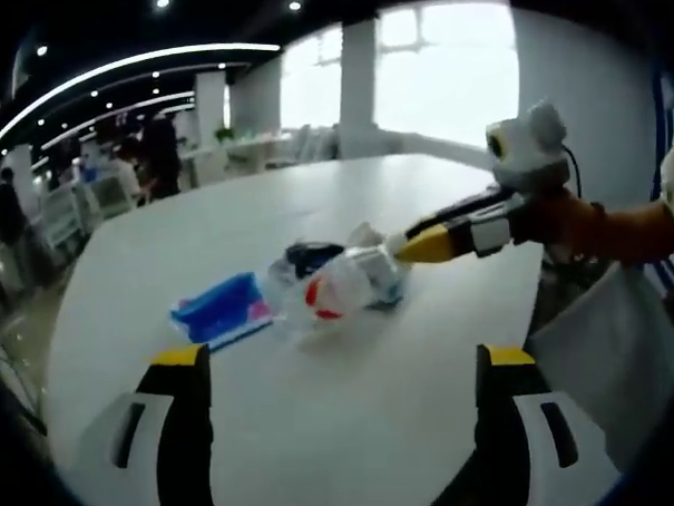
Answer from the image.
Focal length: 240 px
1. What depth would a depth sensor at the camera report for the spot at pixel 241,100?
4695mm
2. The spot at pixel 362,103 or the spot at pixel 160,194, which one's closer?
the spot at pixel 160,194
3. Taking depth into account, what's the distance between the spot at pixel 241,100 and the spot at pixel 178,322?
6318mm
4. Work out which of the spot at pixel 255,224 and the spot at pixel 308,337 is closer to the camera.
the spot at pixel 308,337
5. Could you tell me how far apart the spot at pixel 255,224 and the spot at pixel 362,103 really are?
2816mm
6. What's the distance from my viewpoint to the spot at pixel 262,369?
233mm
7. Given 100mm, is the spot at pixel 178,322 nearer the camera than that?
no
